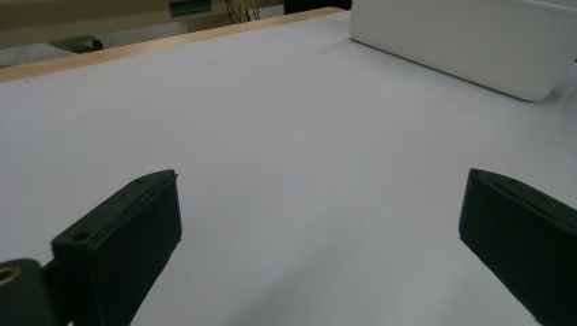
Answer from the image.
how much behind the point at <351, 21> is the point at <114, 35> 148.4 cm.
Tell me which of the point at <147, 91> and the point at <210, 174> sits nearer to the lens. Should be the point at <210, 174>.
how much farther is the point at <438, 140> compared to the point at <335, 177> About 4.4 cm further away.
